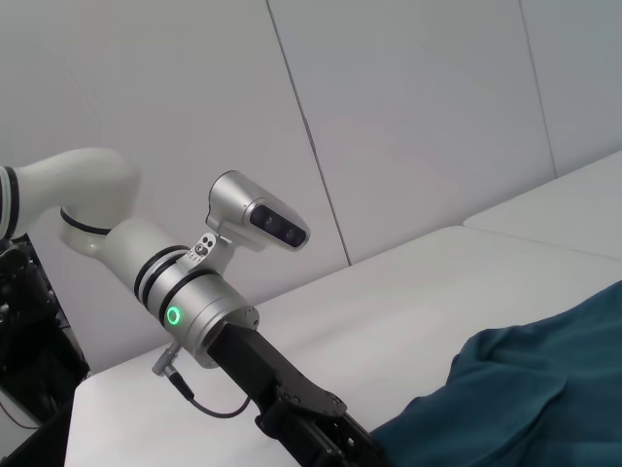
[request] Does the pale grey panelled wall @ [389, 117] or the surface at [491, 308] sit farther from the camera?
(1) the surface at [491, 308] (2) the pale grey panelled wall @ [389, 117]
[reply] (2)
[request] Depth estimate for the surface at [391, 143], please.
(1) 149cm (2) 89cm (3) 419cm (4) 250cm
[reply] (2)
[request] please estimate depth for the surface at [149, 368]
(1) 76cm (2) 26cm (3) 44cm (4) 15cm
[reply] (1)
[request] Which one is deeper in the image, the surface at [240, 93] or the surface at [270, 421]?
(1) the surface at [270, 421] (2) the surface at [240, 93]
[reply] (2)
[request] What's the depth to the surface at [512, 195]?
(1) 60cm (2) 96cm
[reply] (2)
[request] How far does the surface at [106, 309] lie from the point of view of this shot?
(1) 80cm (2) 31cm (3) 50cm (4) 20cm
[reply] (1)
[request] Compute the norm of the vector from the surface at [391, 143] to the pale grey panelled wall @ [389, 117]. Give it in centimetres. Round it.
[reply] 4cm
